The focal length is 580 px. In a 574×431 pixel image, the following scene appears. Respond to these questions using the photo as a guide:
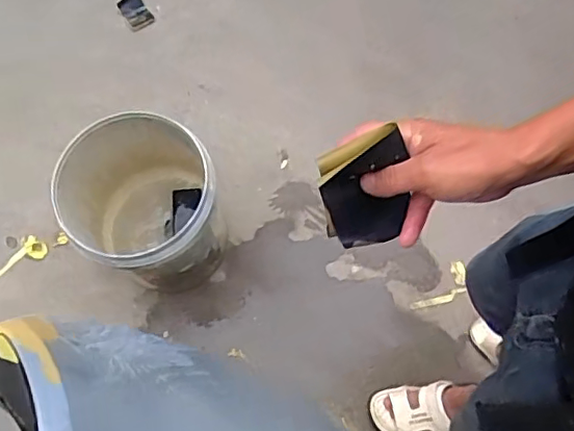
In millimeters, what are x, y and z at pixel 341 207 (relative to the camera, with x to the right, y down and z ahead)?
(43, -6, 457)

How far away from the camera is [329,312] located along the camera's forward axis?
1343 millimetres

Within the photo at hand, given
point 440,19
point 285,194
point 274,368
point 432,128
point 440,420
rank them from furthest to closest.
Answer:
point 440,19 > point 285,194 > point 274,368 > point 440,420 > point 432,128

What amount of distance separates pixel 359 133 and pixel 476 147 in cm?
8.5

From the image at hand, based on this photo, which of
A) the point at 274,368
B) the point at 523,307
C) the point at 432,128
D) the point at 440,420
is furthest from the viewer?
the point at 274,368

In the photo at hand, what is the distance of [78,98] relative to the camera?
1522 millimetres

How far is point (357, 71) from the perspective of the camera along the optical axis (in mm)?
1645

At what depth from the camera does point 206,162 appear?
44.39 inches

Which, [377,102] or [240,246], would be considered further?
[377,102]

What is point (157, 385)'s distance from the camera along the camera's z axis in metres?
0.550

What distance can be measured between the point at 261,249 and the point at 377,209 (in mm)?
930

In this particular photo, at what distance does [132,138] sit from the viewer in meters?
1.207

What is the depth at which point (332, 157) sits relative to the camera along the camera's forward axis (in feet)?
1.380

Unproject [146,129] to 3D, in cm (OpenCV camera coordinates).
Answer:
(-29.0, -17.7, 120.0)

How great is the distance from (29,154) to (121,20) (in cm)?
45.6

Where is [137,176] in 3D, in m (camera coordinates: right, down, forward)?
(-0.340, -0.089, 1.325)

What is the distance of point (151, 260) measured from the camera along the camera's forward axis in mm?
1059

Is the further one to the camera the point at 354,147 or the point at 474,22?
the point at 474,22

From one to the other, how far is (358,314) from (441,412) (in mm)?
284

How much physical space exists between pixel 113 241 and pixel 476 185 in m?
0.998

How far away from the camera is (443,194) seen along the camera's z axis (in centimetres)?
41.1

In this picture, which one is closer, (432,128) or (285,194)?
(432,128)

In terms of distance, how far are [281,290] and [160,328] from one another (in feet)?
0.950
